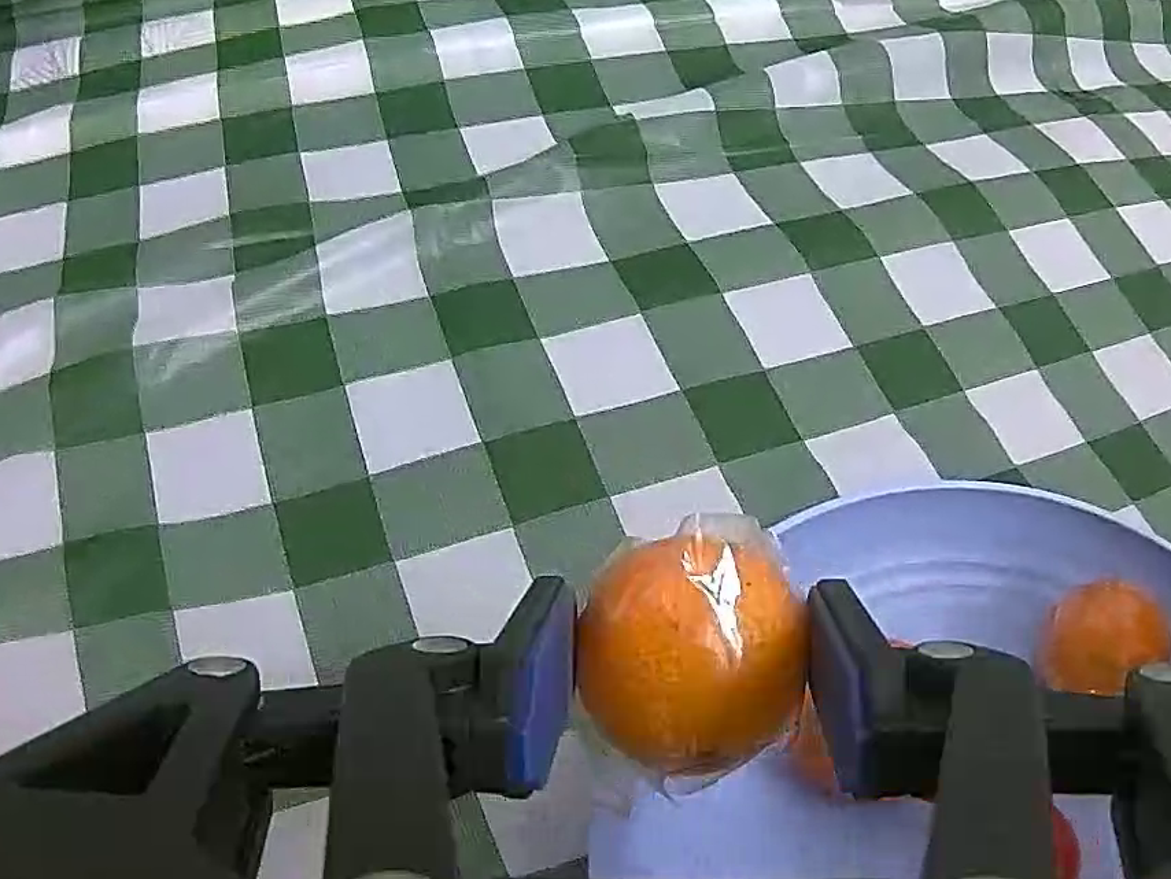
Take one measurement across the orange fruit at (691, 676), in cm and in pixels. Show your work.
Physical span ~ 3.4 cm
Edge pixels: (691, 534), (691, 774)
Span in the image = 774 - 534 = 240 px
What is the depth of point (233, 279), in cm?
30.5
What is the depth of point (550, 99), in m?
0.398
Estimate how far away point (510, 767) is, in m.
0.095
